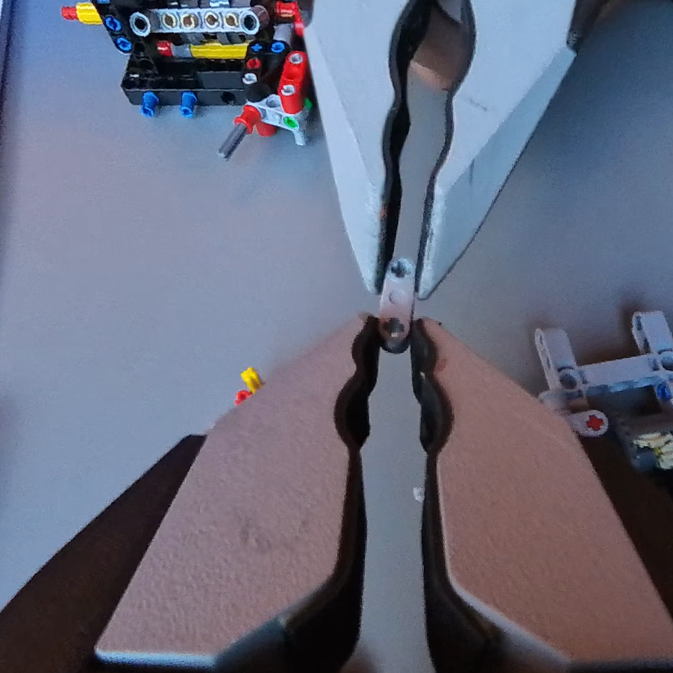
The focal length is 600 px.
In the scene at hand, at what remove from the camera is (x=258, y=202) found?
0.24 metres

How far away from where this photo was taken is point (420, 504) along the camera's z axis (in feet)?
0.59

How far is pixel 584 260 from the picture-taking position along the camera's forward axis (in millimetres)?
210

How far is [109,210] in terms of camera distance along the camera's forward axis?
242mm

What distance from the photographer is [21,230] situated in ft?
0.79

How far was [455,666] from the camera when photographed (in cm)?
7.2
